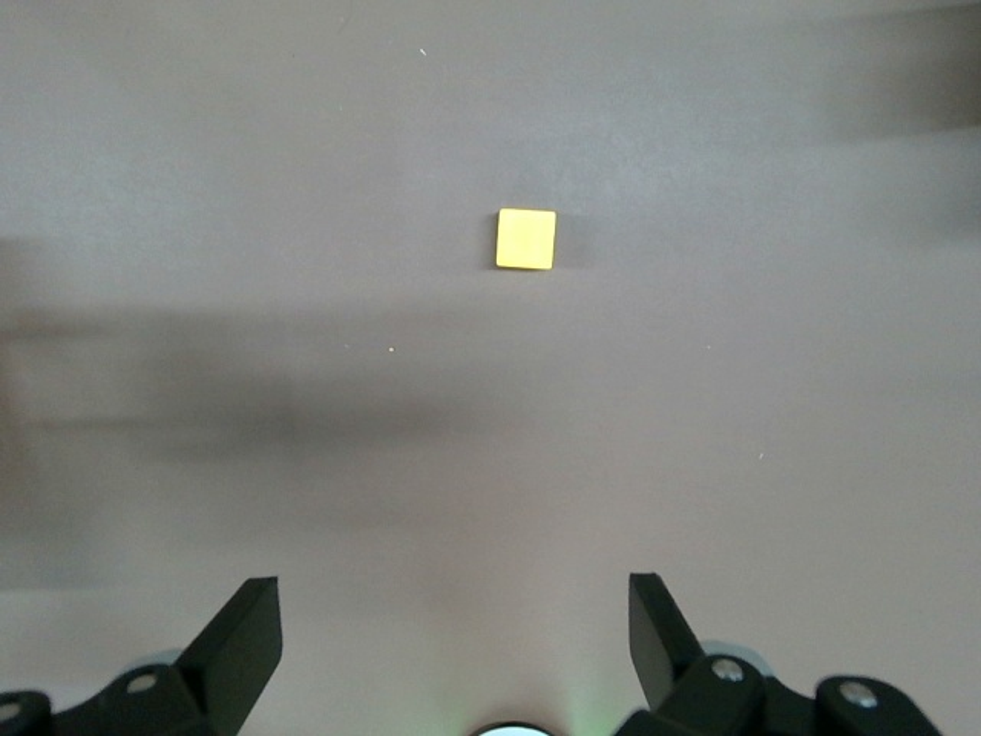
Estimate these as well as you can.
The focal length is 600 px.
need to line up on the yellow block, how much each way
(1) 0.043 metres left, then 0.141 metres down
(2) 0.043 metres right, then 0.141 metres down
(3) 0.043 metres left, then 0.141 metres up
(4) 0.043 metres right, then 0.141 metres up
4
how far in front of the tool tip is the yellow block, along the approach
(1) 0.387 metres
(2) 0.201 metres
1
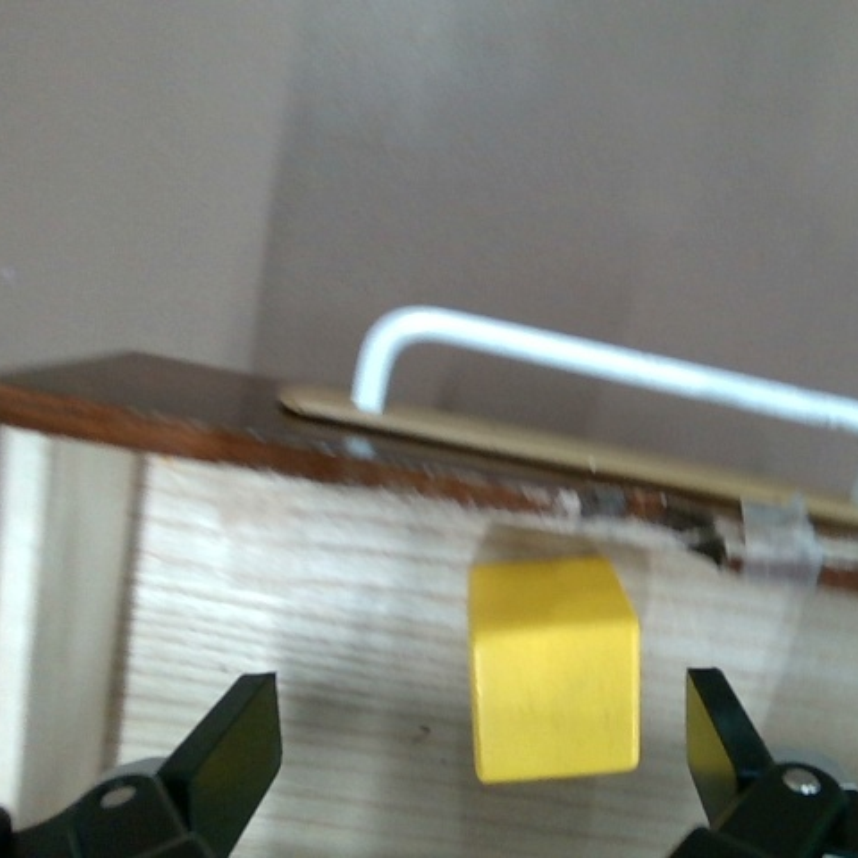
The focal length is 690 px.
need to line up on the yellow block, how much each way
0.018 metres right, then 0.001 metres up
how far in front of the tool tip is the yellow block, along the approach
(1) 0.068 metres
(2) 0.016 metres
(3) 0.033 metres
3
